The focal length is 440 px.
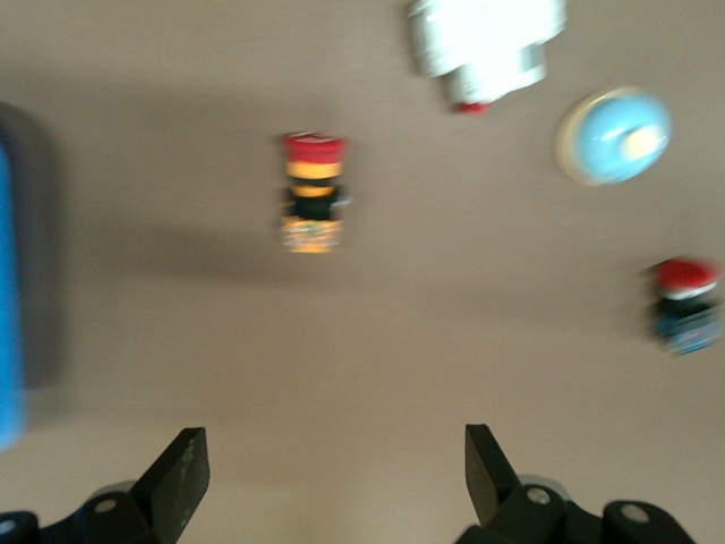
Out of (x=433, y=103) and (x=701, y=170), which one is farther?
(x=701, y=170)

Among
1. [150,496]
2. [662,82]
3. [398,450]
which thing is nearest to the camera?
[150,496]

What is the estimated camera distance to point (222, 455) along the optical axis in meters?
0.40

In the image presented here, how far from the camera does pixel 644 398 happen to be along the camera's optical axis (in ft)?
1.41

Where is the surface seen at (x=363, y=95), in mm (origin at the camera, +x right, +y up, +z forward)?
(-1, 120, 296)

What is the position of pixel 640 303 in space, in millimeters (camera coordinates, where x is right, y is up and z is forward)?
(244, -26, 385)

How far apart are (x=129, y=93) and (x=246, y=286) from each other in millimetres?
151

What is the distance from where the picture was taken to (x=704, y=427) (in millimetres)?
454

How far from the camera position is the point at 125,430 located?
0.38 meters

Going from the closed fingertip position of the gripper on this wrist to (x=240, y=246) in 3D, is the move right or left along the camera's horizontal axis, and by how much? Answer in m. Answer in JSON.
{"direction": "left", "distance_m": 0.082}

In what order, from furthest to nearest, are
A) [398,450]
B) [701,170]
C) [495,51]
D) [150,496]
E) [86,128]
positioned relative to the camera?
[398,450] → [701,170] → [86,128] → [495,51] → [150,496]

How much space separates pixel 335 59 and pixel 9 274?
0.856 ft

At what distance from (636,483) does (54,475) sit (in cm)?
58.3

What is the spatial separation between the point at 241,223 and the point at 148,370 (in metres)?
0.15

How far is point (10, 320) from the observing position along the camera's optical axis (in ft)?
0.99

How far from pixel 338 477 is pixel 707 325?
1.166 feet

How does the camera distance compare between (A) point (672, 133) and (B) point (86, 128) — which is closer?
(B) point (86, 128)

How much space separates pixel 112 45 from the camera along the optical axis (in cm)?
26.9

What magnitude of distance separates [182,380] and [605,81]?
39.9 cm

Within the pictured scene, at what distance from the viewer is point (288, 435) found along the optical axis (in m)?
0.40

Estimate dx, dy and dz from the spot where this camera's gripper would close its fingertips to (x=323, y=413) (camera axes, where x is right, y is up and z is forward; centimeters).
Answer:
(-2.6, -6.5, 22.9)

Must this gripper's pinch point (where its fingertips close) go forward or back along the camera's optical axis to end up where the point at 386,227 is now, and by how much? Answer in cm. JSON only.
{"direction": "forward", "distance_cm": 17.0}

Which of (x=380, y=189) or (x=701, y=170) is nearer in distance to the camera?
(x=380, y=189)

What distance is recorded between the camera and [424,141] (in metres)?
0.31

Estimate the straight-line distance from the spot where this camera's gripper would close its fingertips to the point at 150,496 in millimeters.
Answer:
68

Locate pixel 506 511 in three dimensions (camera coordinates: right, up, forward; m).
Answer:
(0.033, -0.055, 0.100)

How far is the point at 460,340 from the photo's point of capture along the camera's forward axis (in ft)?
1.25
